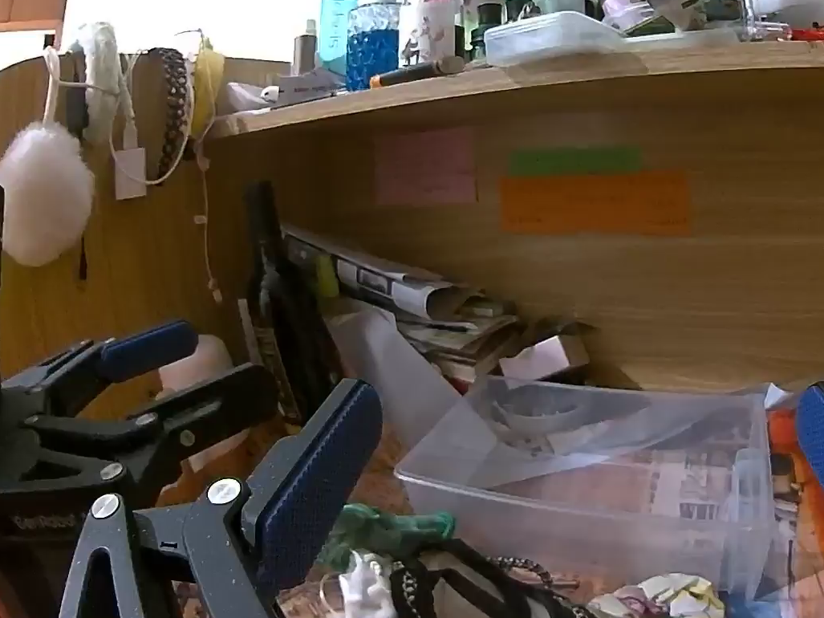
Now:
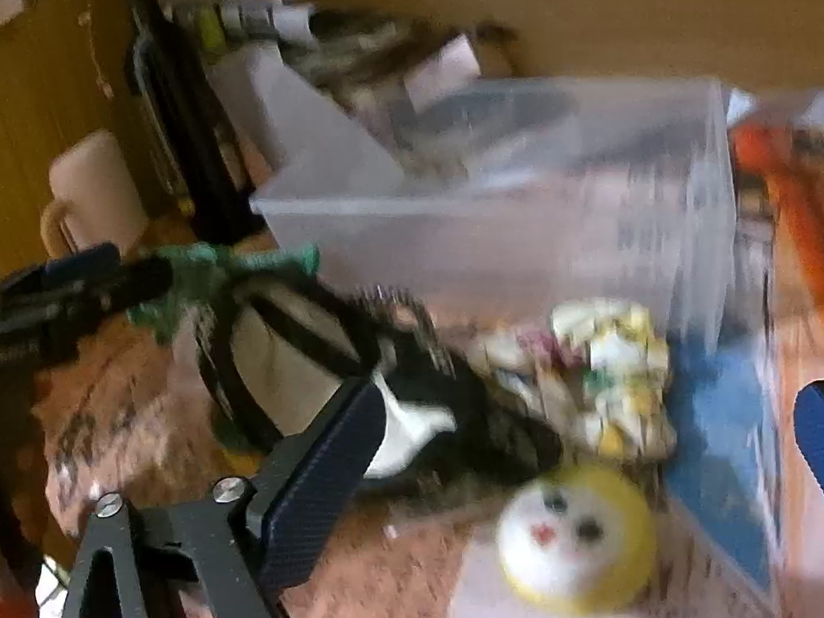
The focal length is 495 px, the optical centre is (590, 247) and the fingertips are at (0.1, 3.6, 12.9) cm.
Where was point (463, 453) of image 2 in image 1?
out of view
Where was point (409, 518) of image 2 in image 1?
out of view
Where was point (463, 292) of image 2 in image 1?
[561, 554]
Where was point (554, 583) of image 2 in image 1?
out of view
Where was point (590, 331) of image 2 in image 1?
[670, 595]
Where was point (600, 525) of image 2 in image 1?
out of view
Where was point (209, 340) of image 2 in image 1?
[413, 597]
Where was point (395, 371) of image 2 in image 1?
out of view
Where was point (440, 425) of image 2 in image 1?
out of view
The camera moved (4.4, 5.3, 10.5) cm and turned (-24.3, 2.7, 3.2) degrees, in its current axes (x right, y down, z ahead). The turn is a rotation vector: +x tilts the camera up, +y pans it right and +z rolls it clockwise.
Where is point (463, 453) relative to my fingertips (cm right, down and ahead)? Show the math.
Match in image 1: out of view, so can't triangulate
Estimated depth ≈ 13.8 cm
Right of the camera ≈ -3.9 cm
Down from the camera ≈ 6.3 cm
Offset = (right, down, depth) - fingertips = (-3.9, 6.3, 13.8) - (0.1, 3.6, 12.9) = (-4.0, 2.7, 0.9) cm
Between the fingers? no
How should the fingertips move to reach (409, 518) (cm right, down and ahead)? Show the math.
Match in image 1: out of view, so can't triangulate
Estimated depth ≈ 14.8 cm
Right of the camera ≈ -6.4 cm
Down from the camera ≈ 9.6 cm
Offset = (right, down, depth) - fingertips = (-6.4, 9.6, 14.8) - (0.1, 3.6, 12.9) = (-6.5, 6.0, 1.9) cm
Between the fingers? no
